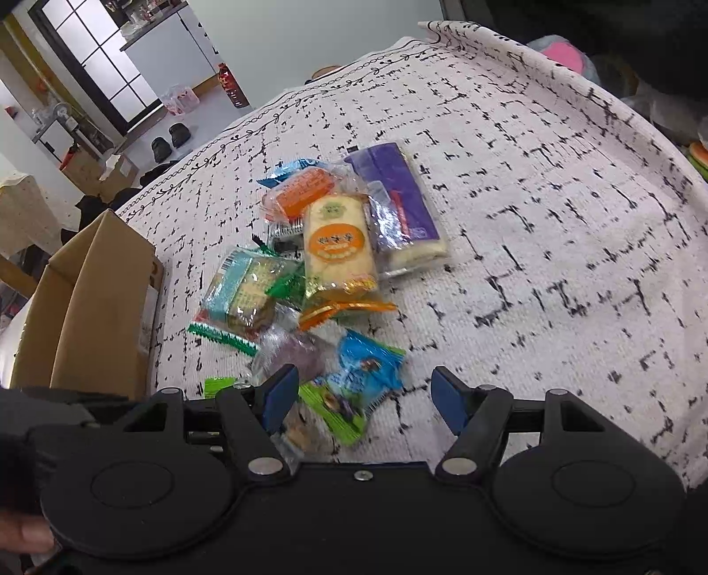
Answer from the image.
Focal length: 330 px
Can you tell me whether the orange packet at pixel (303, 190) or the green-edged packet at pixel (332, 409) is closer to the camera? The green-edged packet.
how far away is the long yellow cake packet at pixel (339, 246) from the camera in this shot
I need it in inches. 7.3 inches.
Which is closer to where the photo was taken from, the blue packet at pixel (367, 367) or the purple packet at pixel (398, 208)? The blue packet.
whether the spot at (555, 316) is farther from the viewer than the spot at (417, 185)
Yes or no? No.
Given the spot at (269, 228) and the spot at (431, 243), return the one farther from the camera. The spot at (269, 228).
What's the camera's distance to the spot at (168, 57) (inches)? 64.8 inches.
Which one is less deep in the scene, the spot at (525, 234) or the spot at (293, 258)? The spot at (525, 234).
